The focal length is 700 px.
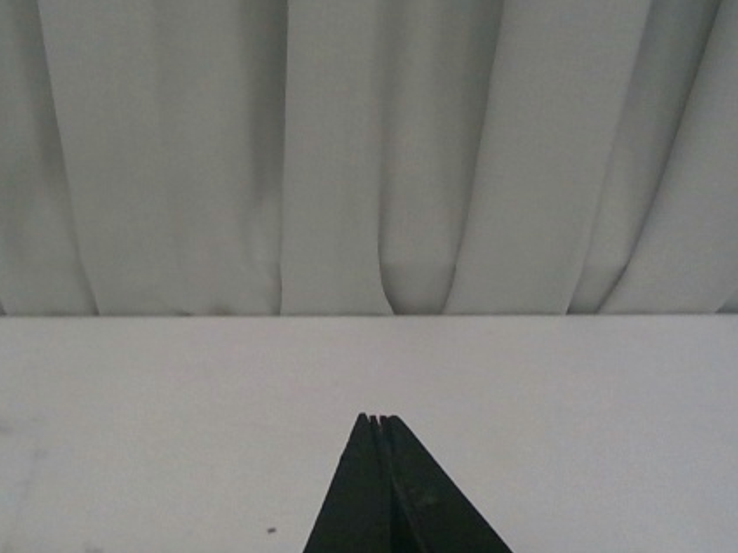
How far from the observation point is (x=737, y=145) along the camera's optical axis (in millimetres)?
454

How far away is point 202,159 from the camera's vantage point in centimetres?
43.5

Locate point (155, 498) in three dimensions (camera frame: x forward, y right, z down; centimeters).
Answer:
(39.3, -12.4, 12.9)

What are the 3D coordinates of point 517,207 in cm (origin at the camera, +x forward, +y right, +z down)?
(47.1, 9.7, -4.6)

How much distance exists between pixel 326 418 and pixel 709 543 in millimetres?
227

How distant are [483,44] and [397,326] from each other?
221mm

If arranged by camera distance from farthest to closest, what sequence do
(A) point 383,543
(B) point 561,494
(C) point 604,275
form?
(C) point 604,275, (B) point 561,494, (A) point 383,543

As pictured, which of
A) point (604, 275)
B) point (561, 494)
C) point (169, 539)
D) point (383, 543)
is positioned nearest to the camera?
point (383, 543)

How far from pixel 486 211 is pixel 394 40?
0.133 metres

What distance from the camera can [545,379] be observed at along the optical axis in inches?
19.74

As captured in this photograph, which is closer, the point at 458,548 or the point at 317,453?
the point at 458,548

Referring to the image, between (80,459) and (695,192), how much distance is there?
43.2 centimetres

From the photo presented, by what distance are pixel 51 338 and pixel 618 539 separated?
0.407 metres

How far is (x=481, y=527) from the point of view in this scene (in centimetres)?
7.7

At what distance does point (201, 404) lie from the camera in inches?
18.08

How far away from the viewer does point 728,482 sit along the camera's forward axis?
43.6cm

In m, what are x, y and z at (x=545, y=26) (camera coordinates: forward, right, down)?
(0.391, 0.096, -0.137)

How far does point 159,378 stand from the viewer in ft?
1.568

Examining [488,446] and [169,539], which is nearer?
[169,539]

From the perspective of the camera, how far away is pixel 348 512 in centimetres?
7.9

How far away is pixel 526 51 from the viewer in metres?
0.400

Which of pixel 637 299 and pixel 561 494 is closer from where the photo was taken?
pixel 561 494

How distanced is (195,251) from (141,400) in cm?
11.1
